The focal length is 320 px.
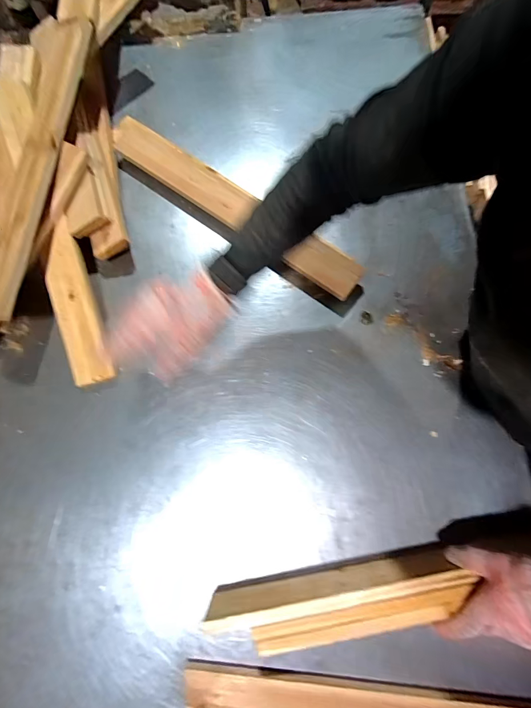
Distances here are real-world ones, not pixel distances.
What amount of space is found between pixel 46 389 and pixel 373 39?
896mm

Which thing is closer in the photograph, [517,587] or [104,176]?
[517,587]

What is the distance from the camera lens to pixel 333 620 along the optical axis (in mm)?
364

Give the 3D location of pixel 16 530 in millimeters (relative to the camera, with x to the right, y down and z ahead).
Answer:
(-341, 242, 439)

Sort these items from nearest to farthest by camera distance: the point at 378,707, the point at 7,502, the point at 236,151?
the point at 378,707 → the point at 7,502 → the point at 236,151

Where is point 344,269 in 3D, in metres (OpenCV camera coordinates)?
(0.125, -0.134, 0.505)

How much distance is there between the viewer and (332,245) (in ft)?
1.644

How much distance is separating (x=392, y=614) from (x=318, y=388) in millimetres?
281

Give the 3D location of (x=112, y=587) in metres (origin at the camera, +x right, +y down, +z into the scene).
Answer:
(-0.203, 0.309, 0.425)

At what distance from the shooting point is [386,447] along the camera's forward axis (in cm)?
46.4

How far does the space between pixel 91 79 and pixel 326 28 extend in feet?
1.573

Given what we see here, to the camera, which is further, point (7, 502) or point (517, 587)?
point (7, 502)

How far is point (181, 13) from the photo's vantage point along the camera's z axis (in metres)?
0.673

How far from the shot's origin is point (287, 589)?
0.400 m

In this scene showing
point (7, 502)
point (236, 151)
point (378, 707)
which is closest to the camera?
point (378, 707)

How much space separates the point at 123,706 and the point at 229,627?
18.7 centimetres

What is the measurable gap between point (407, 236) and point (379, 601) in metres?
0.516

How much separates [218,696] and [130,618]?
0.459ft

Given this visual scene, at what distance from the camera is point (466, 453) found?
1.511ft

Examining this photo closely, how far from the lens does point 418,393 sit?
0.476 m

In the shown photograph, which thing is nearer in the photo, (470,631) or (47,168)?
(470,631)

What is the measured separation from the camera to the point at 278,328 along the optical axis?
20.06 inches

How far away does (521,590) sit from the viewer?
326 millimetres
